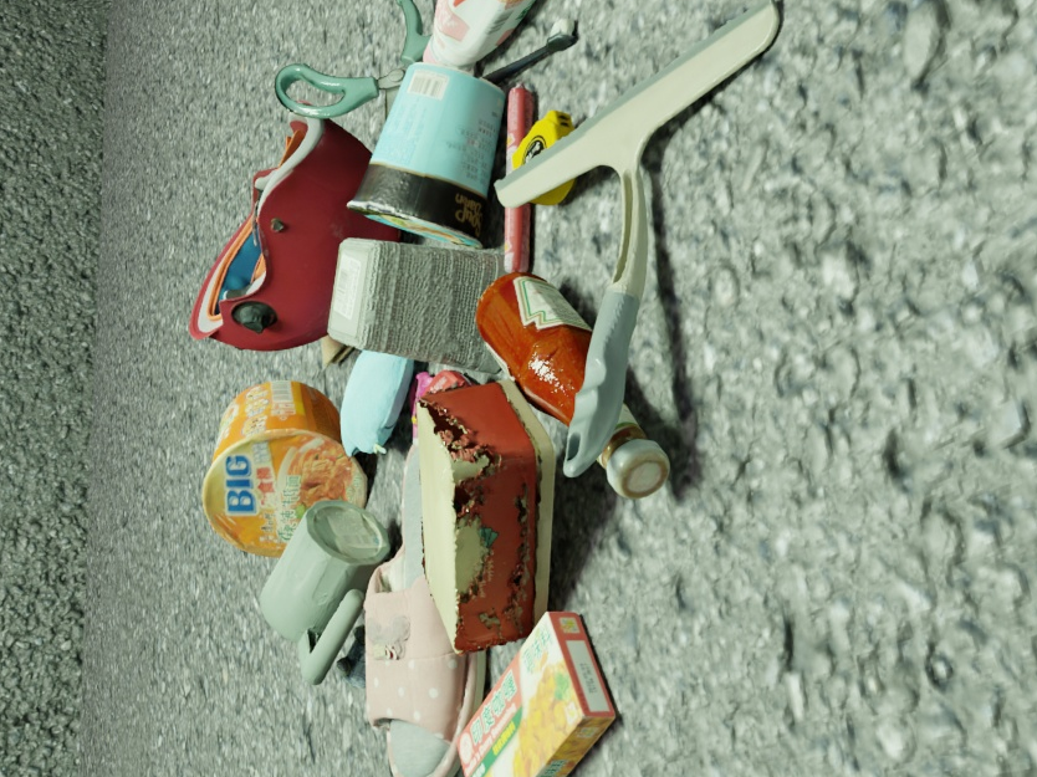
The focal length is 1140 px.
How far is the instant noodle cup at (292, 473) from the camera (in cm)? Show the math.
Opposite edges: (277, 380), (277, 556)
Actual size: about 17.0 cm
Apparent size = 556 - 380 = 176 px
Depth = focal length * actual size / apparent size = 1140 * 17.0 / 176 = 110.1 cm
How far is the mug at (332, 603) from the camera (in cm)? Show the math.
Opposite edges: (386, 529), (303, 678)
Actual size: about 14.5 cm
Apparent size = sqrt((386 - 303)^2 + (678 - 529)^2) = 171 px
Depth = focal length * actual size / apparent size = 1140 * 14.5 / 171 = 96.7 cm
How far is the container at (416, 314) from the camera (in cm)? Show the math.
Opposite edges: (335, 273), (504, 273)
Actual size: about 12.7 cm
Apparent size = 504 - 335 = 169 px
Depth = focal length * actual size / apparent size = 1140 * 12.7 / 169 = 85.7 cm
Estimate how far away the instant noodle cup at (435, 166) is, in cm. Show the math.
Opposite edges: (465, 72), (412, 233)
Actual size: about 13.1 cm
Apparent size = sqrt((465 - 412)^2 + (233 - 72)^2) = 169 px
Depth = focal length * actual size / apparent size = 1140 * 13.1 / 169 = 88.4 cm
